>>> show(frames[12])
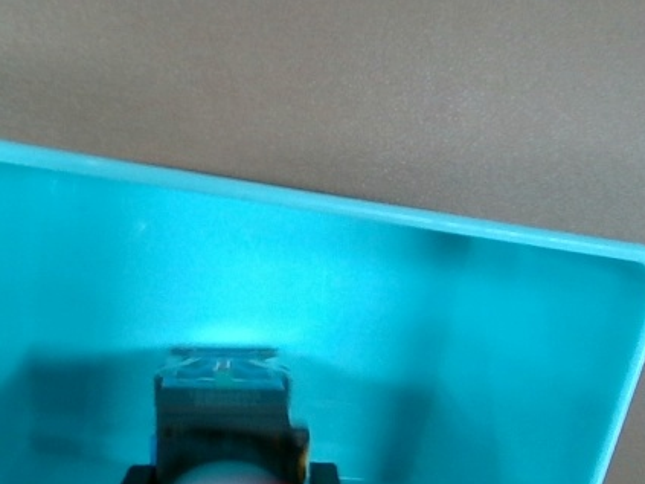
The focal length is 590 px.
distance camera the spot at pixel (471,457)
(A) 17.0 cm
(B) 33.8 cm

(A) 17.0 cm

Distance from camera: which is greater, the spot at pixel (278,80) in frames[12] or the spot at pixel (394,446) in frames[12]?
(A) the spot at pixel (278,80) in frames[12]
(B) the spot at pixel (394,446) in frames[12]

(B) the spot at pixel (394,446) in frames[12]

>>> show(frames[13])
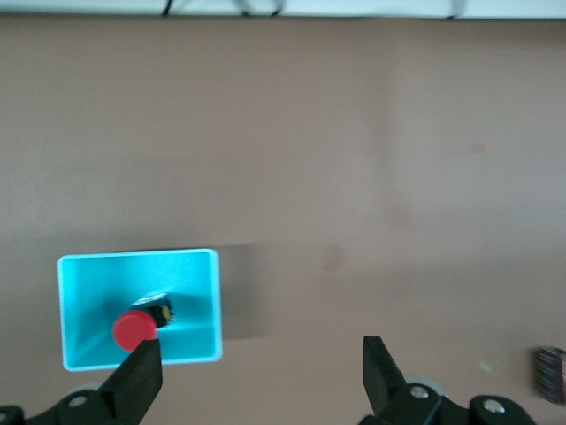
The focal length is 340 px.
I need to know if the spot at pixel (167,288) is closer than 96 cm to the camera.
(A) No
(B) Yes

(B) Yes

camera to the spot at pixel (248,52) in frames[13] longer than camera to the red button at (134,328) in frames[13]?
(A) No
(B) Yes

(B) Yes

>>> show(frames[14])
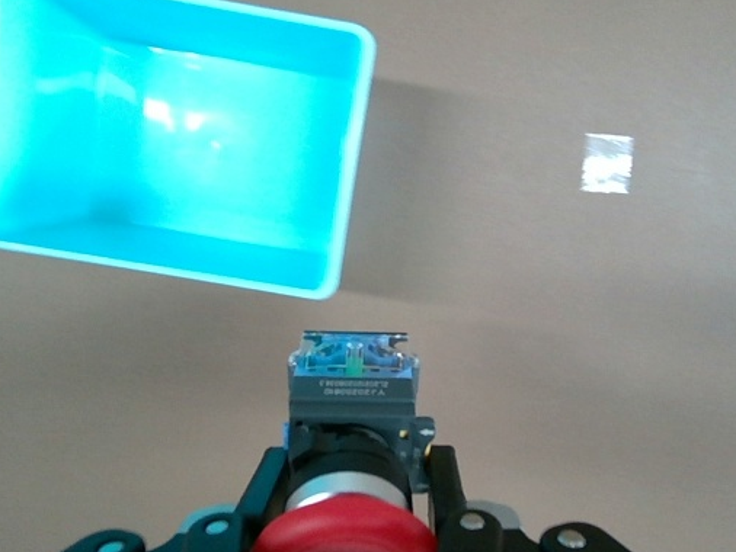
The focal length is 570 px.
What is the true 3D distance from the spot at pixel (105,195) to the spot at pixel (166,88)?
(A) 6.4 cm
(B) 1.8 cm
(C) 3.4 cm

(A) 6.4 cm

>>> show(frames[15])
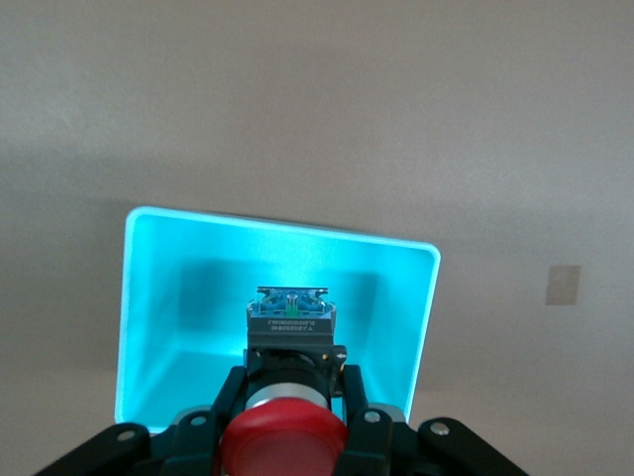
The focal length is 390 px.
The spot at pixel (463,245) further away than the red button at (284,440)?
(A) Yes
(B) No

(A) Yes

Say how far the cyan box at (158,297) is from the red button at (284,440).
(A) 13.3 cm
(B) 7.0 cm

(A) 13.3 cm

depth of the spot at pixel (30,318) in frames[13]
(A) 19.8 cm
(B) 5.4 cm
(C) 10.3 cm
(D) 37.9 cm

(D) 37.9 cm

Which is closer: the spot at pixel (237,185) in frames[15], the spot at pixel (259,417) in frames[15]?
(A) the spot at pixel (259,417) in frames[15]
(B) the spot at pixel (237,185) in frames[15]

(A) the spot at pixel (259,417) in frames[15]

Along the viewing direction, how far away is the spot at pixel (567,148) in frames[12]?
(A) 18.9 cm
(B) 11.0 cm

(A) 18.9 cm

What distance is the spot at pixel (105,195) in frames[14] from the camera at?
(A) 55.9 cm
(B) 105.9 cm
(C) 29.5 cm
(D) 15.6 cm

(C) 29.5 cm

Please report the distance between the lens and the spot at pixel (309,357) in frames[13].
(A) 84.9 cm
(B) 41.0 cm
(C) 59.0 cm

(B) 41.0 cm

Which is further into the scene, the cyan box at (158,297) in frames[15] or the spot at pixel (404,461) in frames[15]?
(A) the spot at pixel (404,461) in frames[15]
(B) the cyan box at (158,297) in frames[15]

(B) the cyan box at (158,297) in frames[15]

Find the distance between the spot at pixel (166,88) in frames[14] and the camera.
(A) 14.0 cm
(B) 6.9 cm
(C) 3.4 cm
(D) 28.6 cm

(D) 28.6 cm

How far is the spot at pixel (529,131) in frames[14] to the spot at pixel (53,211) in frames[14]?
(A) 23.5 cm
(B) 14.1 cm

(A) 23.5 cm

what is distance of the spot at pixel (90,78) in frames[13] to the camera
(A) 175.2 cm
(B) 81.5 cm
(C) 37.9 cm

(C) 37.9 cm

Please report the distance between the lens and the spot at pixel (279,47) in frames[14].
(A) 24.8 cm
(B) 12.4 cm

(A) 24.8 cm

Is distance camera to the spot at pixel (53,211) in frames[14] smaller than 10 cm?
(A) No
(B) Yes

(A) No

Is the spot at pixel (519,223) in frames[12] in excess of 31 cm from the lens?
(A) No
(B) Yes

(A) No

